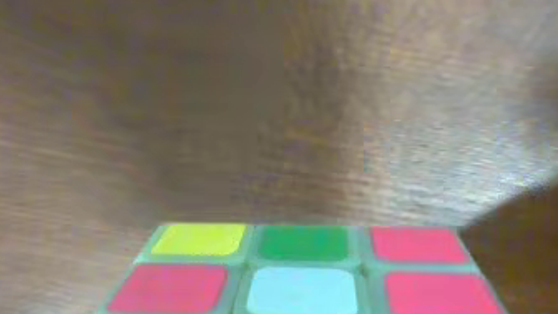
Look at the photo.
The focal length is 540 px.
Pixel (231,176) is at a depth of 14.6 cm.
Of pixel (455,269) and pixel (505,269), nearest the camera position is pixel (455,269).
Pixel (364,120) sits 13.8 cm from the camera.
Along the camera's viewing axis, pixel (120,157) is 14.8 cm out.
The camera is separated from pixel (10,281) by 16.3 cm.
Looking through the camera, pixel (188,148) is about 14.5 cm away.
